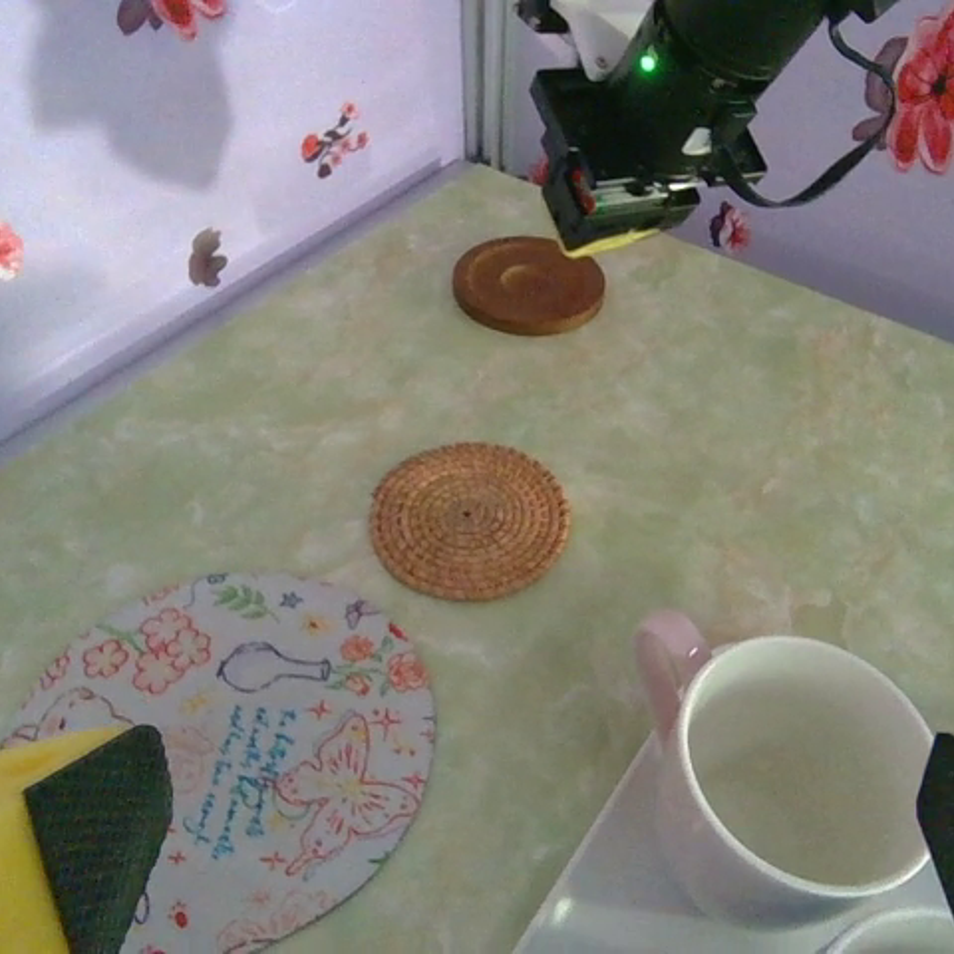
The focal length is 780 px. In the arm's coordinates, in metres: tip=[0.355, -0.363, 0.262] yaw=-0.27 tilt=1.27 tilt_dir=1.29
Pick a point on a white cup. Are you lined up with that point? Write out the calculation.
White cup: pixel (801, 774)
Spot straight below the gripper: below the picture
Gap right in the picture ≈ 0.106 m
Gap up in the picture ≈ 0.080 m
Picture right, in the arm's axes = (cos(yaw), sin(yaw)) = (cos(-0.27), sin(-0.27)) = (0.964, -0.267)
Picture up, in the arm's axes = (-sin(yaw), cos(yaw)) = (0.267, 0.964)
Move = gap right · picture right + gap up · picture up = 0.106 · (0.964, -0.267) + 0.080 · (0.267, 0.964) = (0.124, 0.049) m
Target = tip + move = (0.355, -0.363) + (0.124, 0.049) = (0.479, -0.314) m
Distance to move = √(0.124² + 0.049²) = 0.133 m
Lined up (within 0.02 m)? 0.133 ≥ 0.02, so no
